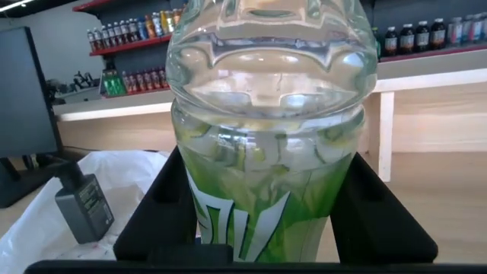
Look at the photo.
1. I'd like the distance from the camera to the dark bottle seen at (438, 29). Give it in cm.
About 140.8 cm.
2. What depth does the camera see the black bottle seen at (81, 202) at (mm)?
Estimated at 374 mm.
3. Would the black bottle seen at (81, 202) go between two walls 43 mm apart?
No.
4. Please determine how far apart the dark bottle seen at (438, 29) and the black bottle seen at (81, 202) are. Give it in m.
The distance is about 1.860 m.
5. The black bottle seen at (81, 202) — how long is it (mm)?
I'd put the black bottle seen at (81, 202) at 131 mm.
